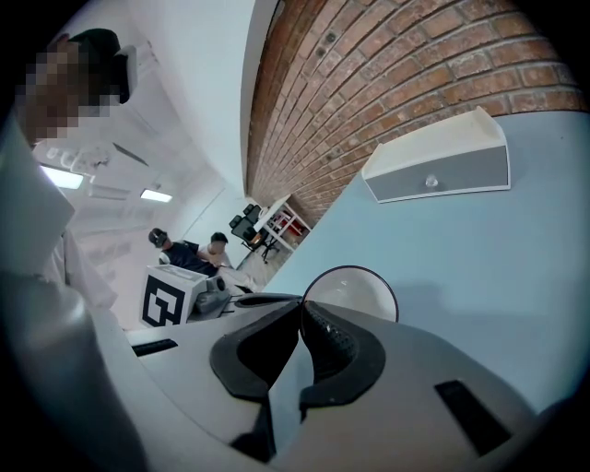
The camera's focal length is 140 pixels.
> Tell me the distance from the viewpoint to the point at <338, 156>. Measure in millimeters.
About 668 mm.
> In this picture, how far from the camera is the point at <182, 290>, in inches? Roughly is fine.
About 4 in.
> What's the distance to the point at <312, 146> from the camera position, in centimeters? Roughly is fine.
About 73 cm.
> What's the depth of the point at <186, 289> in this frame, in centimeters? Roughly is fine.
About 10 cm.
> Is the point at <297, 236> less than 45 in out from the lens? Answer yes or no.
No.
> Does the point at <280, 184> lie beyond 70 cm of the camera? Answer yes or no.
Yes.
